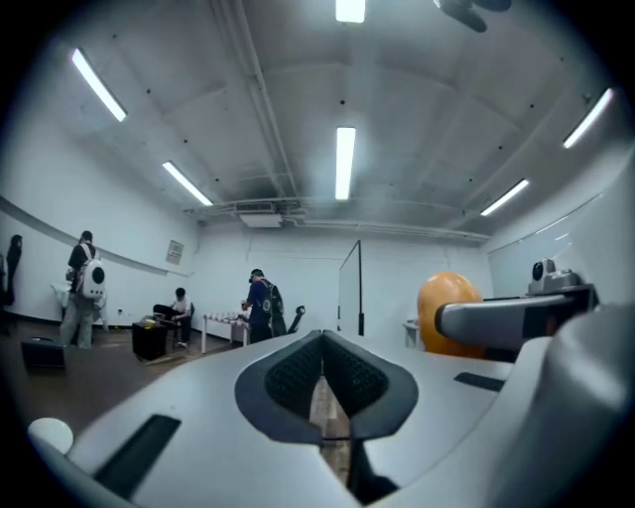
The surface at 267,175 closer than 4.2 m to the lens?
A) No B) Yes
=> B
Can you tell how far the surface at 444,221 is from the camera?
A) 2.2 m B) 7.1 m C) 4.0 m
=> C
Looking at this photo, is the surface at 427,210 or the surface at 298,309 farther from where the picture was taken?
A) the surface at 427,210 B) the surface at 298,309
=> A
Which has the larger distance to the camera, the surface at 208,250 or the surface at 422,173?
A) the surface at 208,250 B) the surface at 422,173
=> A
distance from camera to the surface at 251,181?
A) 3.1 m B) 5.7 m
=> A
Find the real distance, not the image one, between the surface at 422,173 and the surface at 427,210.
A) 2.9 m B) 0.3 m C) 1.4 m D) 0.7 m
=> C
